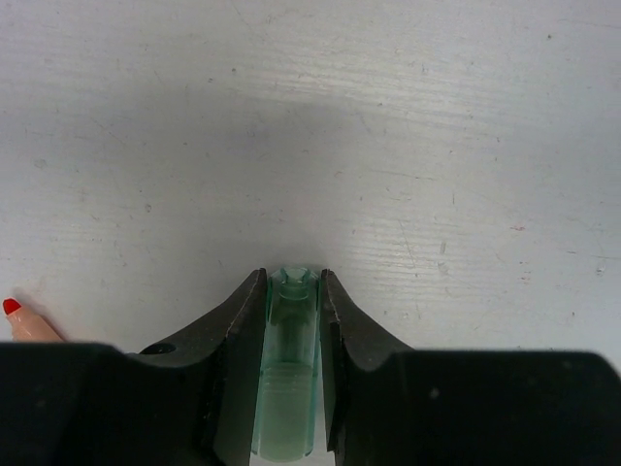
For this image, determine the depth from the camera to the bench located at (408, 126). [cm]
around 13.6 cm
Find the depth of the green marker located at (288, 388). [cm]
around 14.6 cm
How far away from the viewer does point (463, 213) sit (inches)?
around 5.7 in
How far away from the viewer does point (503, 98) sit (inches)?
around 5.3 in
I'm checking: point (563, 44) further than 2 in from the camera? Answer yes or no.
yes
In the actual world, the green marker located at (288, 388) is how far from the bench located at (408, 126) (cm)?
around 10.8 cm
